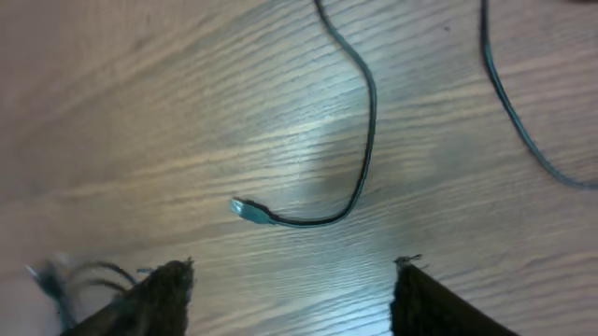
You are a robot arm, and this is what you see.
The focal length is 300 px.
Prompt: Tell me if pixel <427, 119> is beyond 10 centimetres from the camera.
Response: yes

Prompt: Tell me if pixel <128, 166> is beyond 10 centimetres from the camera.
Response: yes

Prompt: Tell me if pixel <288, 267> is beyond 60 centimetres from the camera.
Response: no

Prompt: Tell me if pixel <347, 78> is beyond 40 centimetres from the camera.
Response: no

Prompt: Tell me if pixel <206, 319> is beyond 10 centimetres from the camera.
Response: yes

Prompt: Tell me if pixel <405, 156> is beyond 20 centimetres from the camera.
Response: yes

